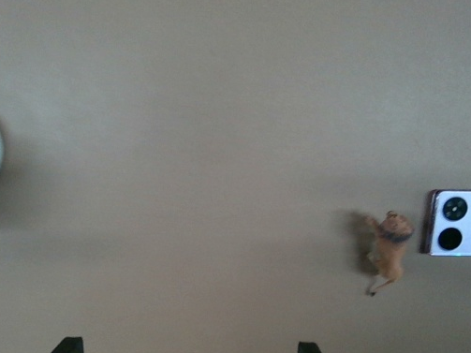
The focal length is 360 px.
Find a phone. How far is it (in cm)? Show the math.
Position in the image: (459, 216)
Edge pixels: (455, 255), (462, 190)
Apparent size = sqrt((462 - 455)^2 + (255 - 190)^2) = 65 px
Physical size ≈ 8.7 cm
Distance from the camera = focal length * physical size / apparent size = 360 * 8.7 / 65 = 48.2 cm
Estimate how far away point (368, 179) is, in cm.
46.8
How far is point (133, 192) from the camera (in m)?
0.479
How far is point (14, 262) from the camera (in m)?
0.505
